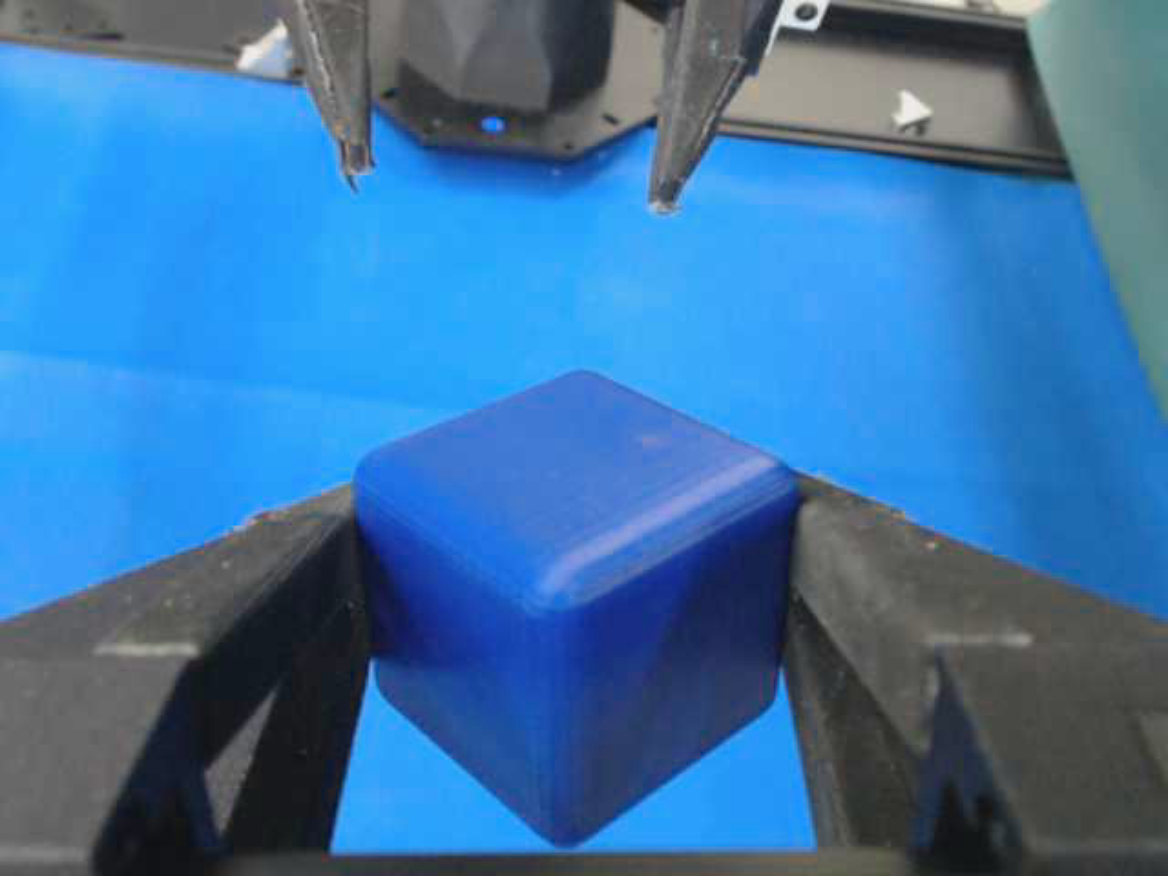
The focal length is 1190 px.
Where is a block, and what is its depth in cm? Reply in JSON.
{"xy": [575, 584], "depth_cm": 11.8}
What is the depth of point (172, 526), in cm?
49.1
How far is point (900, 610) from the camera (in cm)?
9.8
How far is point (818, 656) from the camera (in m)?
0.129
